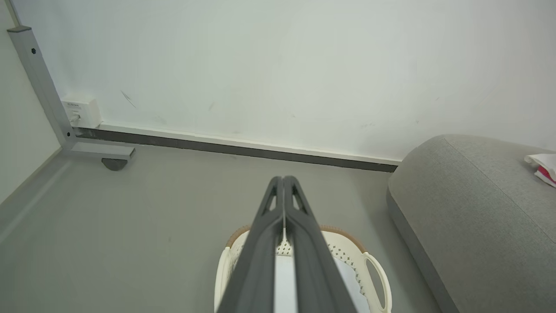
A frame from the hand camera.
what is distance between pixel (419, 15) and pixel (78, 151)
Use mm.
1061
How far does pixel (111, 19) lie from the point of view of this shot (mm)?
535
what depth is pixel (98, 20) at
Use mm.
533
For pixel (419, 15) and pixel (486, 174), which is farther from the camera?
pixel (419, 15)
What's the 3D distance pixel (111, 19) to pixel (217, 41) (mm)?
280
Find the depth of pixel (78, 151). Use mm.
601
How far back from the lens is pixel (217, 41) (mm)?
591
